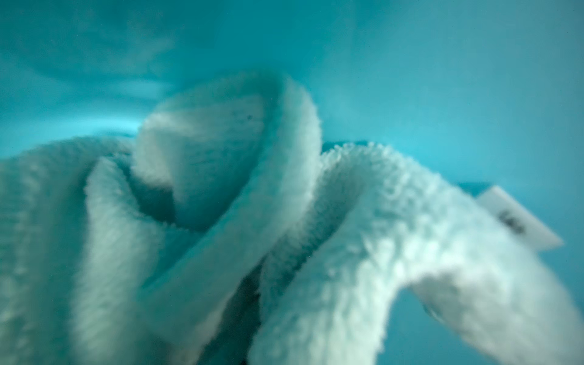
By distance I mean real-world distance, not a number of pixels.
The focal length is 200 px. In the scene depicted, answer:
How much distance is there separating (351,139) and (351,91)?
0.016m

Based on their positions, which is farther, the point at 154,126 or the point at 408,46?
the point at 154,126

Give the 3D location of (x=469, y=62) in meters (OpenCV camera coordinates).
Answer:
(0.037, -0.022, 0.042)

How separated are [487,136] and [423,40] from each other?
0.031 m

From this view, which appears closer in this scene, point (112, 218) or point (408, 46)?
point (408, 46)

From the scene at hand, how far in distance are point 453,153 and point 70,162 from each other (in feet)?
0.417

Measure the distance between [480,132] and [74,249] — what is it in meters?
0.124

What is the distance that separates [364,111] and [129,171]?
88 millimetres

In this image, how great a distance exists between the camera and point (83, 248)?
2.59 inches

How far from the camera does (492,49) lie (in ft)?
0.128

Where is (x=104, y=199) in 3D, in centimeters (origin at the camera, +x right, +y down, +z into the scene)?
(-6.2, 0.7, 6.9)

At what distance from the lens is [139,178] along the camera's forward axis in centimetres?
7.7

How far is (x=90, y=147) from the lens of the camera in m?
0.078

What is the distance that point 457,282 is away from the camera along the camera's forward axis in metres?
0.061

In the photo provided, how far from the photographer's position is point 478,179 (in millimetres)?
62

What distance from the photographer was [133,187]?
0.077 m

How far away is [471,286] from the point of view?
6.0 cm

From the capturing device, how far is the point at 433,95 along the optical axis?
1.95 inches

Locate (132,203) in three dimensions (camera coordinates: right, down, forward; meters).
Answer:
(-0.054, 0.008, 0.071)
